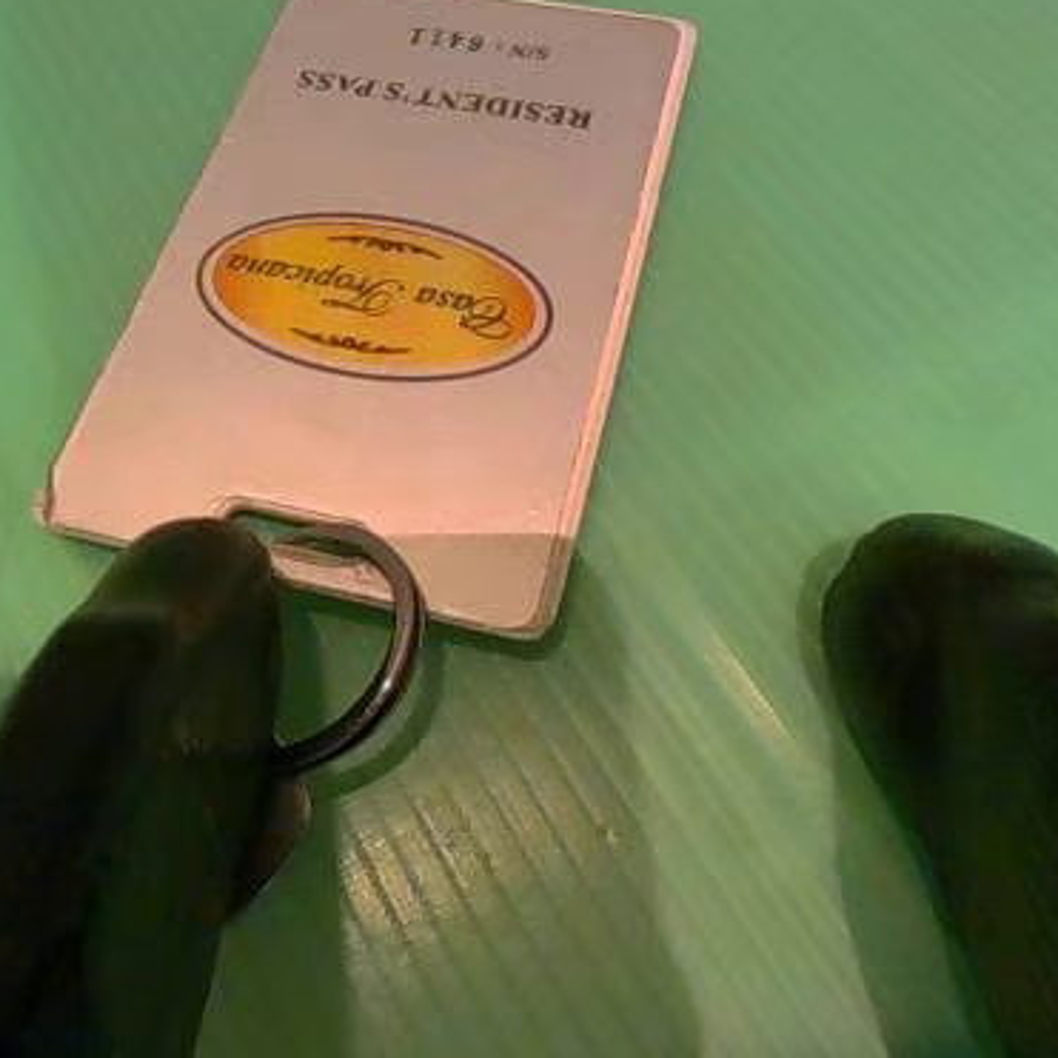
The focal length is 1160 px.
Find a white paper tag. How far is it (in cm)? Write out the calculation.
Pixel: (377, 329)
Edge pixels: (174, 229), (623, 336)
Apparent span = sqrt((623 - 174)^2 + (336 - 229)^2) = 462 px
Physical span: about 5.3 cm
Depth = focal length * physical span / apparent span = 1160 * 5.3 / 462 = 13.3 cm
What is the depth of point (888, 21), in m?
0.142
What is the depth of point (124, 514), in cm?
11.5
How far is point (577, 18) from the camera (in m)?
0.145
